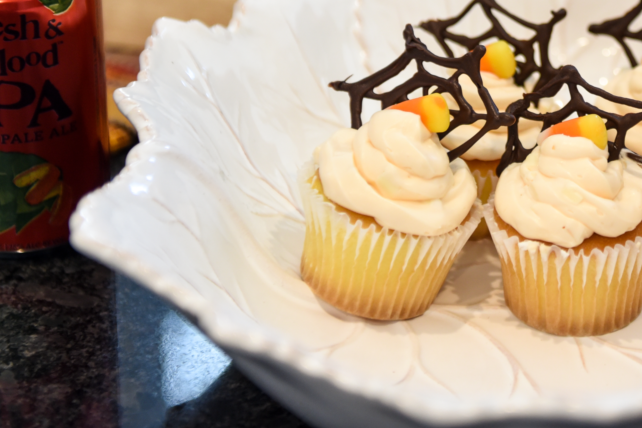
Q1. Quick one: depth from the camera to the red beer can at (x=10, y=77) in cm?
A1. 62.9 cm

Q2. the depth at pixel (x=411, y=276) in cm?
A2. 61.5 cm

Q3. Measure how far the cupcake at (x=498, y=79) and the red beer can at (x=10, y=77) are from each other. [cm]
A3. 18.3 cm

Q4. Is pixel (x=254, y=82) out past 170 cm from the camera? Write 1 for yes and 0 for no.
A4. 0

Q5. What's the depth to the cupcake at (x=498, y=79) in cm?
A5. 68.5 cm

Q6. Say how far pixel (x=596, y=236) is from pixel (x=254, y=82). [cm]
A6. 15.5 cm

